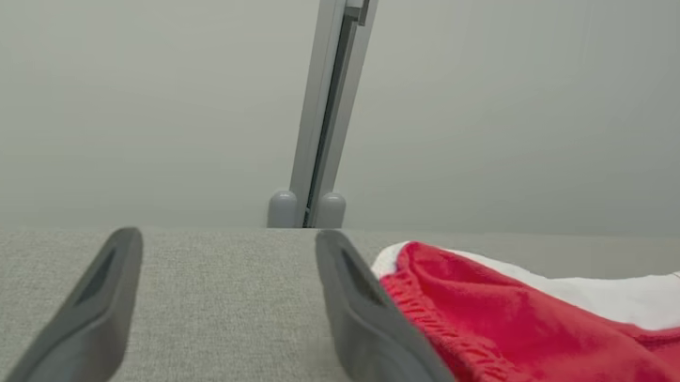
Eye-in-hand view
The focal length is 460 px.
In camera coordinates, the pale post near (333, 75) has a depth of 24.2 in.
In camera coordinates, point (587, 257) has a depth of 15.1 in.
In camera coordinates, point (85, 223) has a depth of 23.3 in.
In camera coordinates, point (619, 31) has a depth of 25.6 in.
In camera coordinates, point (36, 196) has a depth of 22.0 in.
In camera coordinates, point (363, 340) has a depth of 3.1 in.
